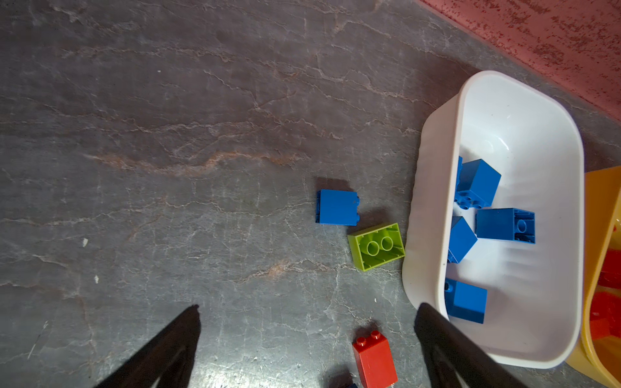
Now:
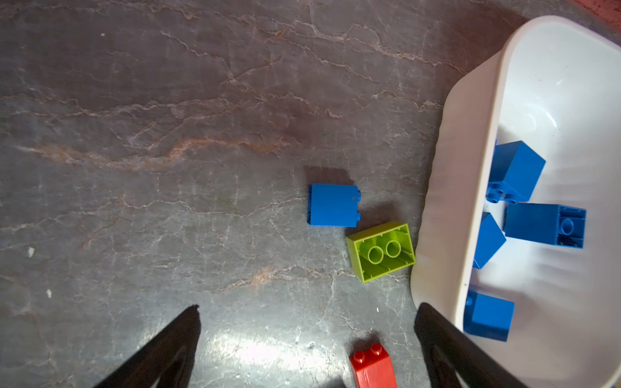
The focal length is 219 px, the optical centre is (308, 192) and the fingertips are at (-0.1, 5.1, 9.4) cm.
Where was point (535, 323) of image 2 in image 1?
[507, 312]
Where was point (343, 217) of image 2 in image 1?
[344, 215]
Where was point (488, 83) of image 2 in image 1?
[451, 116]
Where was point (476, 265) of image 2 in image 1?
[454, 259]
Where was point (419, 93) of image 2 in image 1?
[401, 122]
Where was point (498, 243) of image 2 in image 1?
[471, 242]
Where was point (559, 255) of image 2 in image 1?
[521, 253]
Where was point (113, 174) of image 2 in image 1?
[158, 179]
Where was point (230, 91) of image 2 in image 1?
[255, 117]
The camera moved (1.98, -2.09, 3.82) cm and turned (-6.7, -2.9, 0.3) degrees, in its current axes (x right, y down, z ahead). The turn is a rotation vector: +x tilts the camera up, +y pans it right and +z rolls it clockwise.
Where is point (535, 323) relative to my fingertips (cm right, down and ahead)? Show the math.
Same point in image 1: (507, 312)
Lens distortion: small
Without the rotation = (507, 312) rotated by (6.7, 2.9, -0.3) degrees = (517, 284)
Disparity in y = 284 - 323 = -39 px
Pixels from centre = 284 - 192 = 92 px
Depth = (focal length × move down - pixels from centre × move ahead) / disparity = (219 × (-2.09) - 92 × 3.82) / (-39) = (-457.71 - 351.44) / (-39) = -809.15 / (-39) = 20.7 cm
Right of the camera ≈ 21.6 cm
Down from the camera ≈ 11.7 cm
Offset = (right, down, depth) - fingertips = (21.6, 11.7, 20.7) - (-0.1, 5.1, 9.4) = (21.7, 6.6, 11.3) cm
Between the fingers? no
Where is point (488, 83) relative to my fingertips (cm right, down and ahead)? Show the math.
Same point in image 1: (451, 116)
Lens distortion: small
Without the rotation = (451, 116) rotated by (6.7, 2.9, -0.3) degrees = (475, 82)
Disparity in x = 475 - 488 = -13 px
Pixels from centre = 475 - 308 = 167 px
Depth = (focal length × move right - pixels from centre × move ahead) / disparity = (219 × 1.98 - 167 × 3.82) / (-13) = (433.62 - 637.94) / (-13) = -204.32 / (-13) = 15.7 cm
Right of the camera ≈ 13.0 cm
Down from the camera ≈ -7.3 cm
Offset = (right, down, depth) - fingertips = (13.0, -7.3, 15.7) - (-0.1, 5.1, 9.4) = (13.1, -12.4, 6.3) cm
Between the fingers? no
